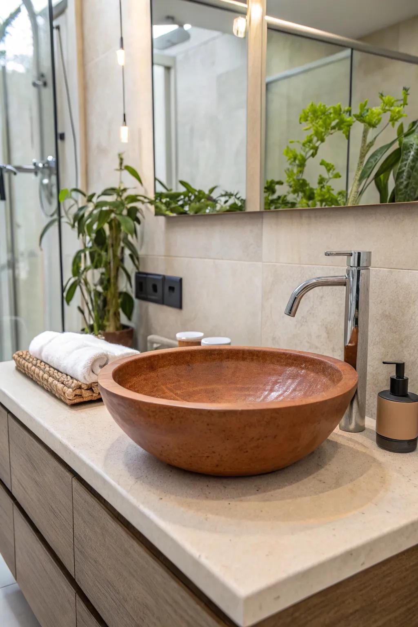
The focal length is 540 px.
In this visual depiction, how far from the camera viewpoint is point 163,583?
643 millimetres

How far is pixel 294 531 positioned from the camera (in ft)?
2.06

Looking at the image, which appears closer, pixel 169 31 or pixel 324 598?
pixel 324 598

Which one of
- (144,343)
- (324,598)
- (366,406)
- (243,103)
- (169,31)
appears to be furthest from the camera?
(144,343)

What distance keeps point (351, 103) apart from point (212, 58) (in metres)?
0.54

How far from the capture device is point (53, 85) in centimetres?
190

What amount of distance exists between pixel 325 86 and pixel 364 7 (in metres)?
0.15

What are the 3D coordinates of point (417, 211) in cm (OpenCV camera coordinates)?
(36, -18, 94)

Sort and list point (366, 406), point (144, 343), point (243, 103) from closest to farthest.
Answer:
point (366, 406), point (243, 103), point (144, 343)

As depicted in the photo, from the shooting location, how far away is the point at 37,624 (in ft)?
4.50

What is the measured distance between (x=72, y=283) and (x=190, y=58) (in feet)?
2.69

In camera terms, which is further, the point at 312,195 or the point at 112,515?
the point at 312,195

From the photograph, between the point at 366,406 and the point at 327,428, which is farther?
the point at 366,406

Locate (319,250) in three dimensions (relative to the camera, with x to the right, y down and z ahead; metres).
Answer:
(0.23, -0.13, 1.15)

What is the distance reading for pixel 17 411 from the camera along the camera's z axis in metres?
1.12

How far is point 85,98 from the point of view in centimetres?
213

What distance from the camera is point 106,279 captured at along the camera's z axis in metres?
1.82

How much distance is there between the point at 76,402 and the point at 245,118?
0.77 meters

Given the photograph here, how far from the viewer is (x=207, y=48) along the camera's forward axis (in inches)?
56.4

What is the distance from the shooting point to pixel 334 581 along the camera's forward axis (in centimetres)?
59

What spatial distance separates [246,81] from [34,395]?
0.88m

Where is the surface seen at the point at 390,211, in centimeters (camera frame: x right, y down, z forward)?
(33, -18, 99)

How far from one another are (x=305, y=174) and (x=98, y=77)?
1201 millimetres
